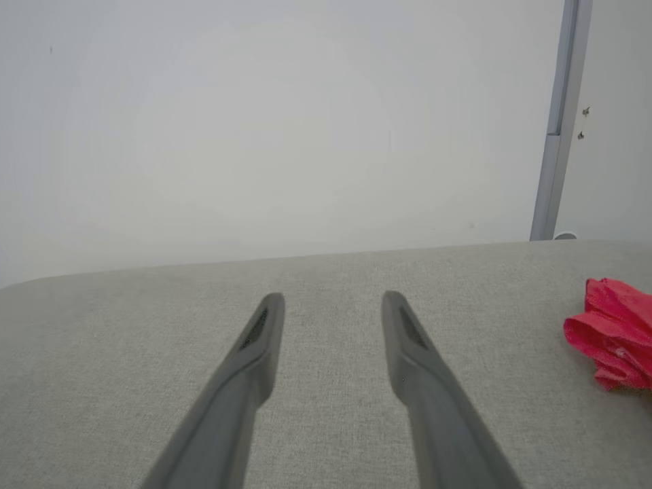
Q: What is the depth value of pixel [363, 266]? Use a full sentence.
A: The range from the camera to pixel [363, 266] is 416 mm.
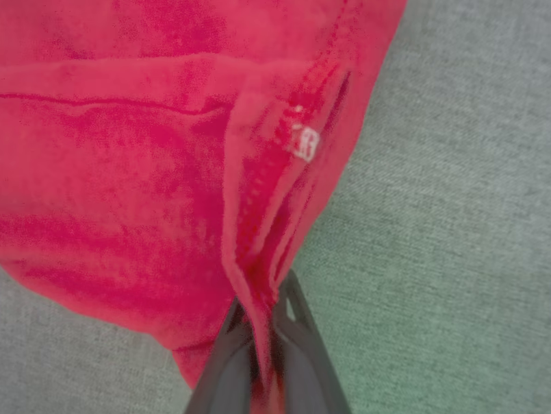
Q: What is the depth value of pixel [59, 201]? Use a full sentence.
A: The range from the camera to pixel [59, 201] is 102 mm.
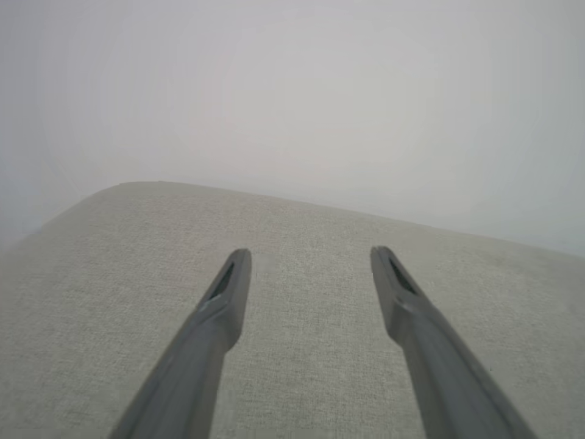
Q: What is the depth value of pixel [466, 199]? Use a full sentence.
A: The range from the camera to pixel [466, 199] is 628 mm.
